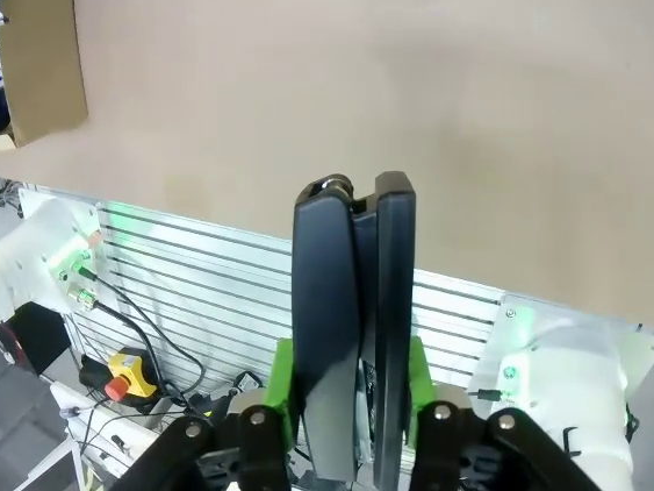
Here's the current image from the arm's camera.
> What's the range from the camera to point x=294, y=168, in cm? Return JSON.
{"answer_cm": 30.1}
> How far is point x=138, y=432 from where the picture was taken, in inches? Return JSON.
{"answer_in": 27.3}
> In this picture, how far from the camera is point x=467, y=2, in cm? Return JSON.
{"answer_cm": 21.2}
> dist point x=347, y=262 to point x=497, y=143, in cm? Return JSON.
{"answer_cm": 18.3}
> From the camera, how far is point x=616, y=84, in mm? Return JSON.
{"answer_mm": 203}
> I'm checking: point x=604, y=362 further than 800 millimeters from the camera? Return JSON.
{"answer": false}
